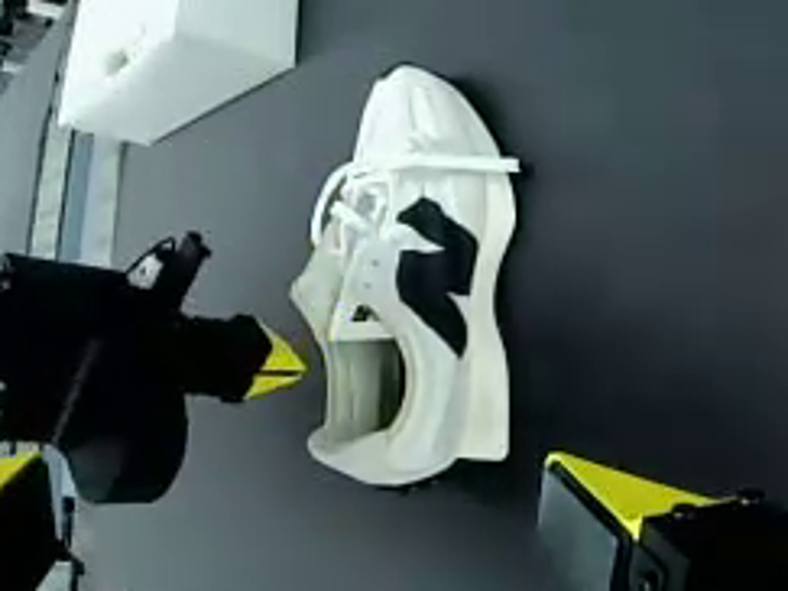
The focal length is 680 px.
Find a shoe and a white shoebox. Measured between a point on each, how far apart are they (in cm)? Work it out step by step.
Shoe: at (413, 228), depth ≈ 42.1 cm
White shoebox: at (189, 4), depth ≈ 61.9 cm
Difference in the image plane ≈ 27.2 cm
Depth difference = 61.9 - 42.1 = 19.8 cm
Total distance = √(difference in the image plane² + depth difference²) = √(27.2² + 19.8²) = 33.6 cm
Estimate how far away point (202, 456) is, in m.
0.726
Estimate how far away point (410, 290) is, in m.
0.401
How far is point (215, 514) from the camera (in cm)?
68.6
